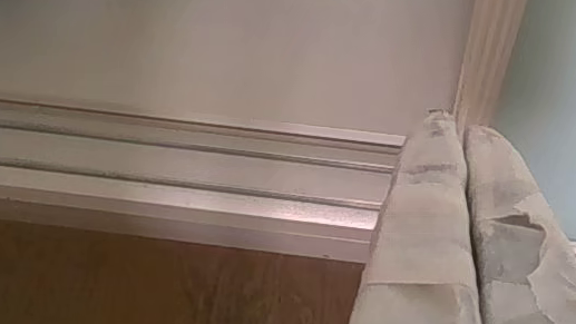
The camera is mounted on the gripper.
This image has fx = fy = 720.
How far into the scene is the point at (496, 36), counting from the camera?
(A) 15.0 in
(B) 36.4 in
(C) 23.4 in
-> (A)
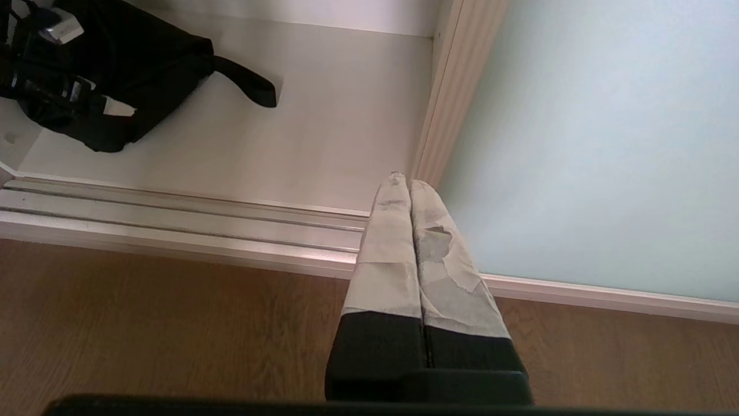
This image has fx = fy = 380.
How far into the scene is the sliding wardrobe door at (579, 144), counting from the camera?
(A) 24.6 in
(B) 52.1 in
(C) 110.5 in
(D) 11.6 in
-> (D)
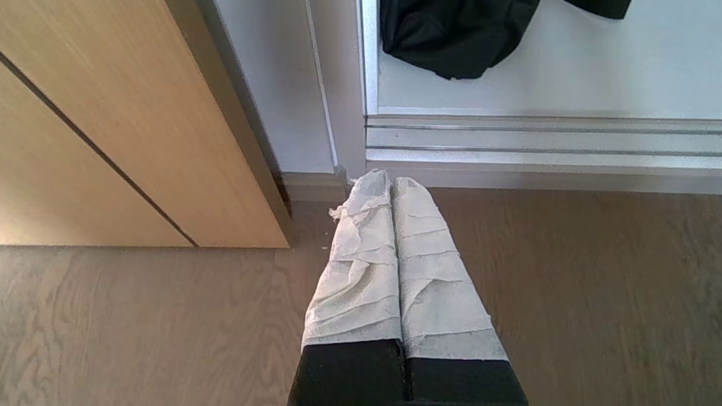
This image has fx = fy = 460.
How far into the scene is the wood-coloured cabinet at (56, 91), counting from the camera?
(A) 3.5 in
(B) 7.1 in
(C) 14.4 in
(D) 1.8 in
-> (C)
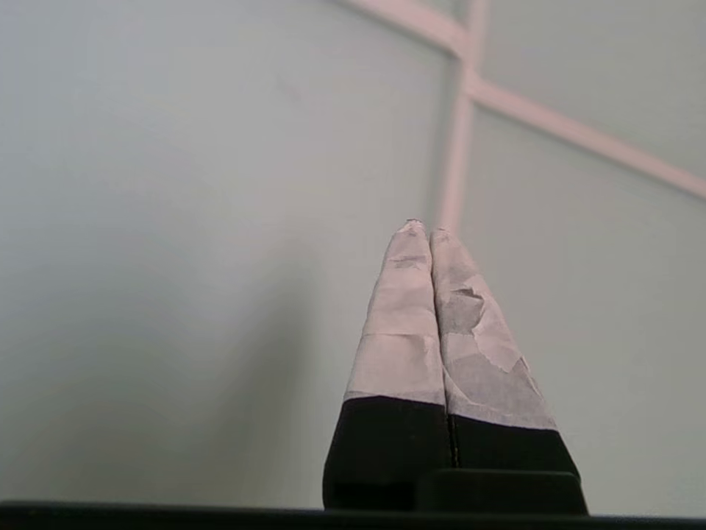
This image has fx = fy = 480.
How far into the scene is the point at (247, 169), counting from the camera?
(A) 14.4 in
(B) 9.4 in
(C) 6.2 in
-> (A)
